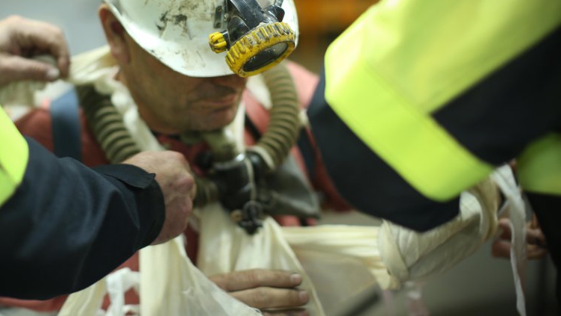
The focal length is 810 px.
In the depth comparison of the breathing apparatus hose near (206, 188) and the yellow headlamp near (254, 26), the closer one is the yellow headlamp.
